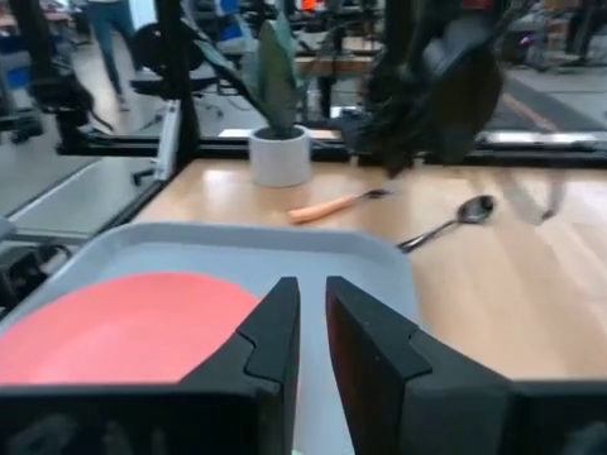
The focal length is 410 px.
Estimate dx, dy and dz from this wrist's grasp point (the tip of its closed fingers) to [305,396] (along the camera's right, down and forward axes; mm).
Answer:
(-3, 102, 186)

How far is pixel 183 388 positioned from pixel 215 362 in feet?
0.090

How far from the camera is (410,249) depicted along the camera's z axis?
18.88 inches

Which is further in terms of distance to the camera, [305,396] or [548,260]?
[548,260]

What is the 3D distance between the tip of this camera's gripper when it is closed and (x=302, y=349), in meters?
0.243

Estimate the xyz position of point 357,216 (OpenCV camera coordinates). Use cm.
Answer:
(7.0, -1.4, 55.2)

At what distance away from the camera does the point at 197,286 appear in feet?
1.278

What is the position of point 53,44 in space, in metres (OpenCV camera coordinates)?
(-0.433, -0.317, 0.685)

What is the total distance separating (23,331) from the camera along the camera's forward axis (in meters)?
0.328

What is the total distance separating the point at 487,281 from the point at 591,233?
0.600 ft

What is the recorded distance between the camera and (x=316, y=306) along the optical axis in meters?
0.389

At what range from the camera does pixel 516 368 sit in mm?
325

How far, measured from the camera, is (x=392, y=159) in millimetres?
528

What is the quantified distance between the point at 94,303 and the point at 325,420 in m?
0.237

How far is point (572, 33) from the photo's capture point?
4841 millimetres

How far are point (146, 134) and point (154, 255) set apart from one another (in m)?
0.442

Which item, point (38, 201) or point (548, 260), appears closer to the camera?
point (548, 260)

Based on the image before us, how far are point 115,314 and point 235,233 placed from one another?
165 millimetres

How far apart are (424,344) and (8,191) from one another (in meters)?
3.298

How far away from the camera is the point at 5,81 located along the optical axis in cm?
333.7

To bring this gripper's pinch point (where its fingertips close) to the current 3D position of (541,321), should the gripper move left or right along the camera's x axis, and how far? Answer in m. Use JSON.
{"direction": "right", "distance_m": 0.205}

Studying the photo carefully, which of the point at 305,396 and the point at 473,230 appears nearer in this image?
the point at 305,396

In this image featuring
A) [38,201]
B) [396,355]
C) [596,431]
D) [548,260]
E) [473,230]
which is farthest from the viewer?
[38,201]

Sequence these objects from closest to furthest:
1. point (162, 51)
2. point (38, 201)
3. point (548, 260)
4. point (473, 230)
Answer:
point (548, 260), point (473, 230), point (162, 51), point (38, 201)

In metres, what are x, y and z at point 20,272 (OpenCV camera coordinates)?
(-0.266, 0.042, 0.370)

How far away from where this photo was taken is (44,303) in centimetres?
37.4

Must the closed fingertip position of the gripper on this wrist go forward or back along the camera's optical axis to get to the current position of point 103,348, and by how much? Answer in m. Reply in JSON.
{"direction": "forward", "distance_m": 0.227}
